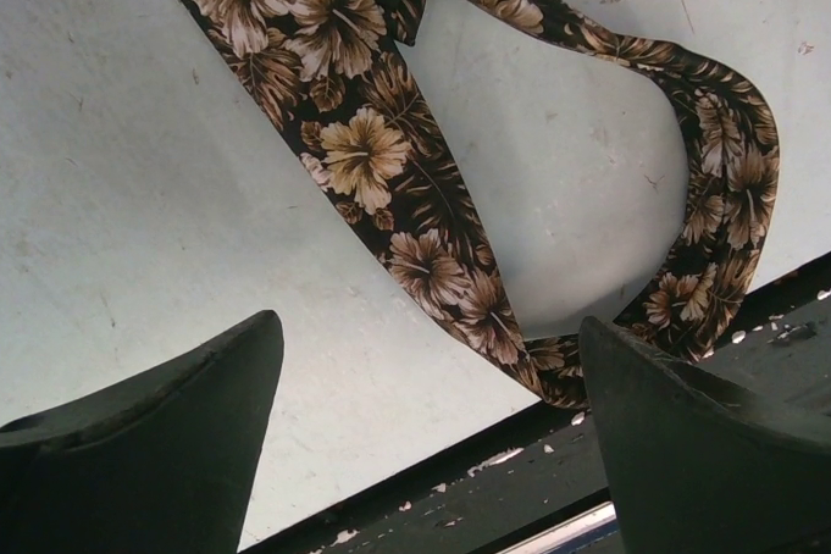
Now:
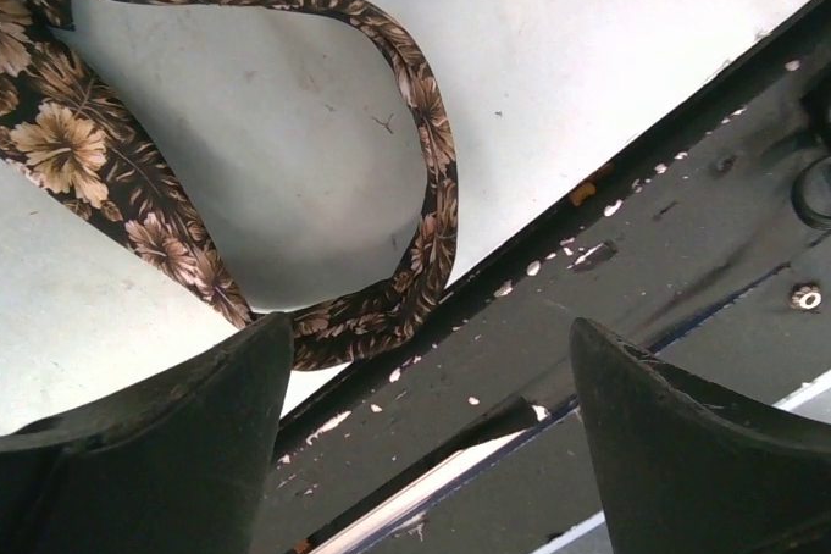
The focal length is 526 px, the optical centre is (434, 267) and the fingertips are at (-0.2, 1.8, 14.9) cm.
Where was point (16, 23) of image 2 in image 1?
[373, 32]
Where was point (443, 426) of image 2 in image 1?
[603, 475]
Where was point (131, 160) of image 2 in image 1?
[430, 175]
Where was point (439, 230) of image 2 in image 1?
[721, 293]
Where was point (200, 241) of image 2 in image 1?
[488, 265]
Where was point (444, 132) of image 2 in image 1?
[769, 207]
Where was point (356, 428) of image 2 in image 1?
[522, 466]
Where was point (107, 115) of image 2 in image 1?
[420, 129]
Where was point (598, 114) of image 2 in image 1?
out of view
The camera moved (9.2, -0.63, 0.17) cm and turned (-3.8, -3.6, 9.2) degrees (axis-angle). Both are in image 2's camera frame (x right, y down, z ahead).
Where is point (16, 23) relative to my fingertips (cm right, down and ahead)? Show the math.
In image 1: (373, 32)
Lens distortion: small
With the camera's turn undone = (373, 32) rotated by (3.8, 3.6, -9.2) degrees = (364, 2)
Parallax in x = 364 - 16 = 348 px
Pixels from centre = 364 - 434 = -70 px
Depth = (focal length * move right - pixels from centre * move ahead) / parallax = (526 * 9.2 - (-70) * 0.17) / 348 = (4839.2 - (-11.9)) / 348 = 4851.1 / 348 = 13.9 cm
Right of the camera ≈ -11.2 cm
Down from the camera ≈ -6.5 cm
From the fingertips = (right, down, depth) - fingertips = (-11.2, -6.5, 13.9) - (-0.2, 1.8, 14.9) = (-11.0, -8.3, -1.0) cm
Between the fingers? no
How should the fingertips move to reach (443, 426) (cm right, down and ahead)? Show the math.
In image 1: (603, 475)
Lens distortion: small
With the camera's turn undone = (603, 475) rotated by (3.8, 3.6, -9.2) degrees = (665, 408)
Parallax in x = 665 - 443 = 222 px
Pixels from centre = 665 - 434 = 231 px
Depth = (focal length * move right - pixels from centre * move ahead) / parallax = (526 * 9.2 - 231 * 0.17) / 222 = (4839.2 - 39.27) / 222 = 4799.93 / 222 = 21.6 cm
Right of the camera = (x - centre x) * depth / focal length = (443 - 434) * 21.6 / 526 = 0.4 cm
Down from the camera = (y - centre y) * depth / focal length = (426 - 267) * 21.6 / 526 = 6.5 cm
From the fingertips = (right, down, depth) - fingertips = (0.4, 6.5, 21.6) - (-0.2, 1.8, 14.9) = (0.6, 4.7, 6.7) cm
Between the fingers? no
